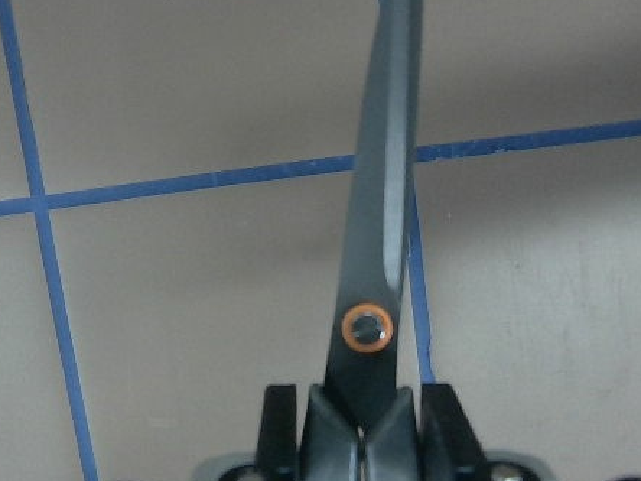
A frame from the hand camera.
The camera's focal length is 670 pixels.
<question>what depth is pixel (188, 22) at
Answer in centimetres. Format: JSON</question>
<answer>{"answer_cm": 41.8}</answer>
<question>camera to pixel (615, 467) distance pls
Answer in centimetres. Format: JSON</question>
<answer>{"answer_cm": 43.9}</answer>
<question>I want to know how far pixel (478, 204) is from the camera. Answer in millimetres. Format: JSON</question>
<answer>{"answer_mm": 424}</answer>
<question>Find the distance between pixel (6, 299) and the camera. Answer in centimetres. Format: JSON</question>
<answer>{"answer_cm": 44.5}</answer>
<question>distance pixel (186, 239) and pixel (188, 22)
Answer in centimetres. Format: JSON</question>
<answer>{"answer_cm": 13.8}</answer>
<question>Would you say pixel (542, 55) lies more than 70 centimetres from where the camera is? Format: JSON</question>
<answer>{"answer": false}</answer>
